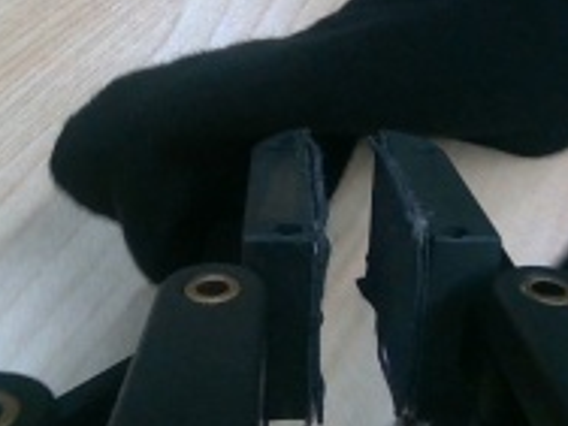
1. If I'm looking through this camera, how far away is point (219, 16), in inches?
About 7 inches.
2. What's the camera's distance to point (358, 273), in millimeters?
About 145 millimeters.
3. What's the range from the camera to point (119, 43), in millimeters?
About 163 millimeters.
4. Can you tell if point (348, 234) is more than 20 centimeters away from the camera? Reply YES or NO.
NO.
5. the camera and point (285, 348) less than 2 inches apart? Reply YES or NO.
NO.
